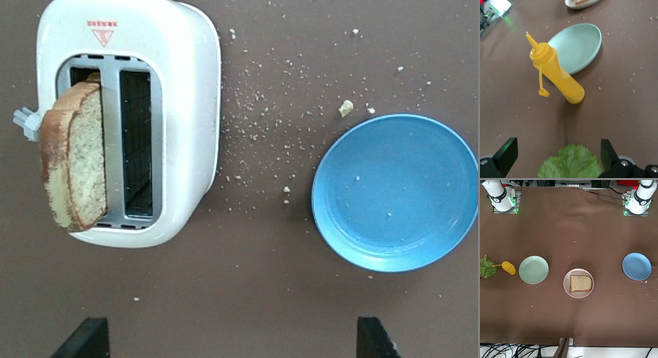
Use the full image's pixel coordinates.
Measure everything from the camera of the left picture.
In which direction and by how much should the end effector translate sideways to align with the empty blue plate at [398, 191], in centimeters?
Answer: 17.6 to the right
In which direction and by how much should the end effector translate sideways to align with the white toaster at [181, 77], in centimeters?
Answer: 5.4 to the left
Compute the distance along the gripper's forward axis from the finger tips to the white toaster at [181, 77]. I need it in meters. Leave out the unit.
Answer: 0.182
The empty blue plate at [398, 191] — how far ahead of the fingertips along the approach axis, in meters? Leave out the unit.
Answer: 0.349
